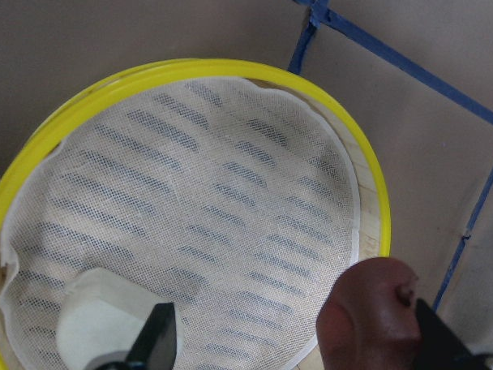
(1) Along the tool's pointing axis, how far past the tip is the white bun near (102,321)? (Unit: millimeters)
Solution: Approx. 42 mm
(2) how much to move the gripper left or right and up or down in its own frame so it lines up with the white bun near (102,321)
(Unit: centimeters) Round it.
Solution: Left: 10 cm / down: 3 cm
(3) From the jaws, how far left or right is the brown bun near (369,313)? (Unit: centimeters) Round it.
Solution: Right: 3 cm
